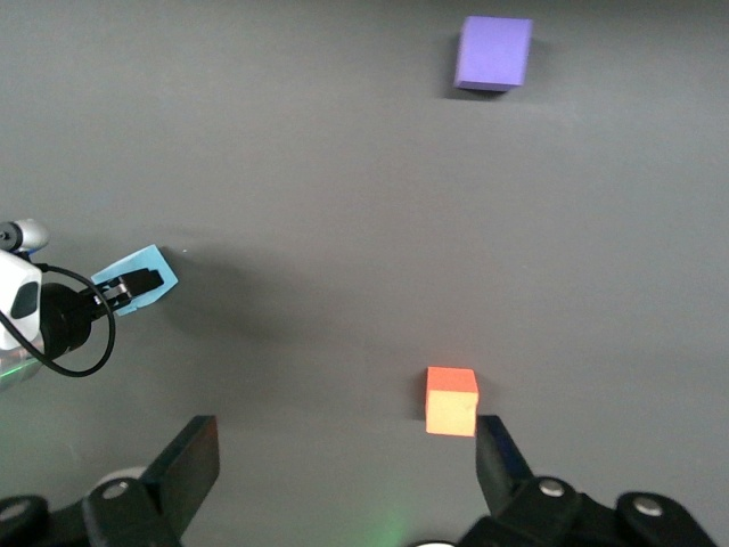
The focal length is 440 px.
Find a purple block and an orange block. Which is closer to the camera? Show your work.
Purple block: at (493, 54), depth ≈ 43.2 cm
Orange block: at (451, 400), depth ≈ 54.2 cm
Compare the depths: 43.2 < 54.2
Closer to the camera: purple block
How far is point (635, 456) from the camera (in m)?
0.604
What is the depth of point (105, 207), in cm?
58.2
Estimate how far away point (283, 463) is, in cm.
66.8
